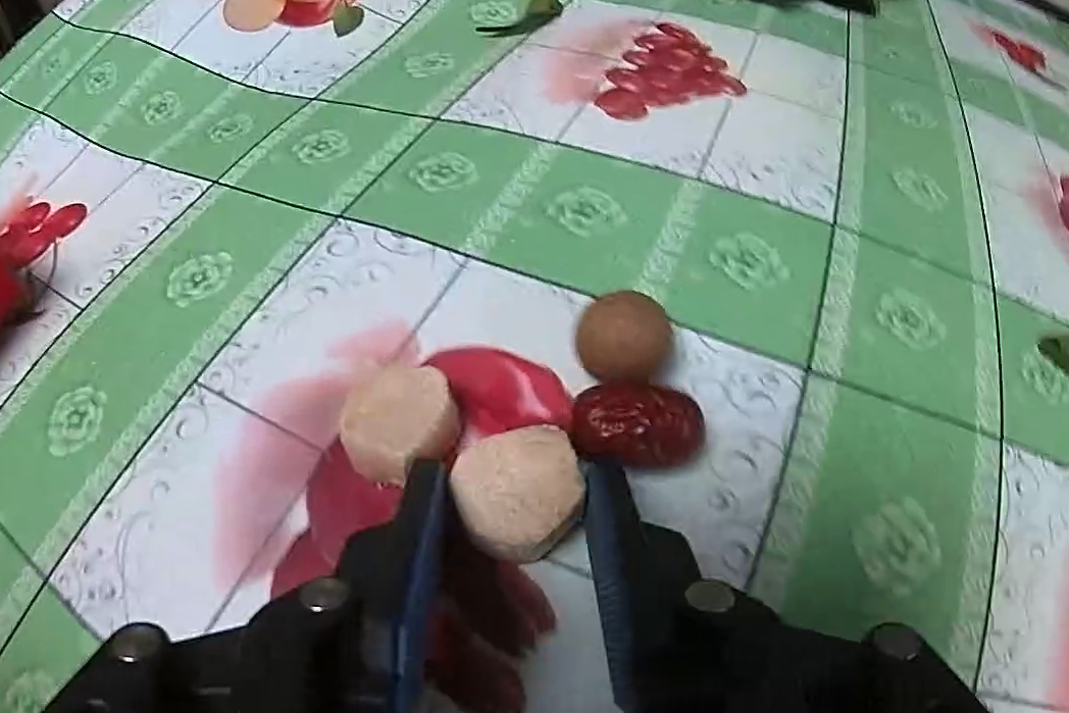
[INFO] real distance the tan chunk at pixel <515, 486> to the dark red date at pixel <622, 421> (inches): 1.1
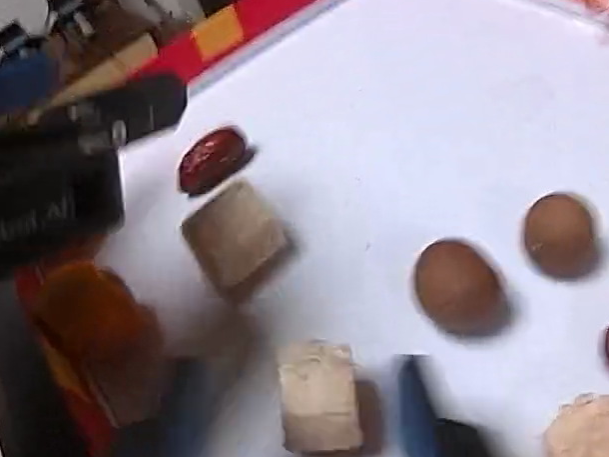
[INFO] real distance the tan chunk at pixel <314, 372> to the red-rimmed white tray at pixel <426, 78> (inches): 5.9
